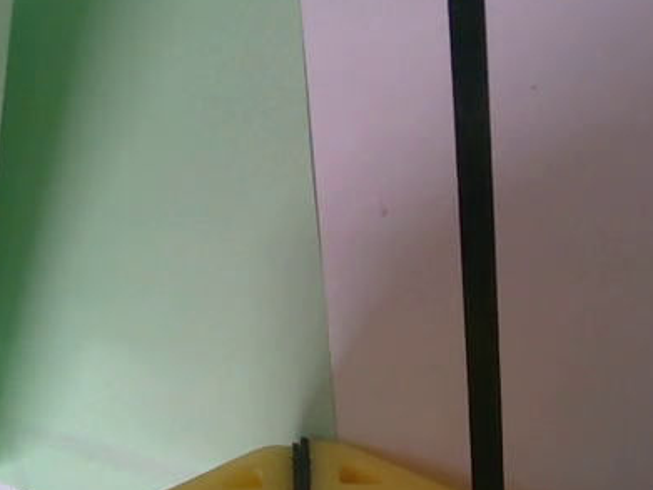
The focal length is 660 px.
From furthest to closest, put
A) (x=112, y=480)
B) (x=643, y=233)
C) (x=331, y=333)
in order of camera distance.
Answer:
1. (x=112, y=480)
2. (x=331, y=333)
3. (x=643, y=233)

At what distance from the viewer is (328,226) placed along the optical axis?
84 mm

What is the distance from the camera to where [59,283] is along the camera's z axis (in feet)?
0.372

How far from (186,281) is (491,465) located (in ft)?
0.161

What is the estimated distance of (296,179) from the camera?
8.4 centimetres

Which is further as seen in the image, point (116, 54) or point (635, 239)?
point (116, 54)

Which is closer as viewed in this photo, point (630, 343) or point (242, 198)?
point (630, 343)

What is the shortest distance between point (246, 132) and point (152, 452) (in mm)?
60

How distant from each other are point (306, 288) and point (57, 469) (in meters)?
0.076

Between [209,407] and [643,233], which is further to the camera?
[209,407]

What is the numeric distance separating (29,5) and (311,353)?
2.76 inches

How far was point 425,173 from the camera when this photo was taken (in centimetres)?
7.6

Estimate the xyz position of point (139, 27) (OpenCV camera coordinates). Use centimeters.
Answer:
(-2.6, -3.0, 9.1)

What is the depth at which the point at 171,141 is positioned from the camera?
0.093 meters

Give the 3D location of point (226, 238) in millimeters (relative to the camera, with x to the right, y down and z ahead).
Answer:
(-14, -1, 92)

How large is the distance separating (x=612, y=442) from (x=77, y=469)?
0.097 metres

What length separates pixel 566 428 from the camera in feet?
0.245

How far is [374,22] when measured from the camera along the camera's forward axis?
0.243 ft

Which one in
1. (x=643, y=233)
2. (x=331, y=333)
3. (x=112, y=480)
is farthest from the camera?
(x=112, y=480)

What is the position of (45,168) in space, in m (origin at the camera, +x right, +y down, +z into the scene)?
(-0.047, -0.013, 0.108)

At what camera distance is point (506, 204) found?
7.2cm

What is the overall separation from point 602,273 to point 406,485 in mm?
32

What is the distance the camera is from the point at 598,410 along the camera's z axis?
2.85 inches
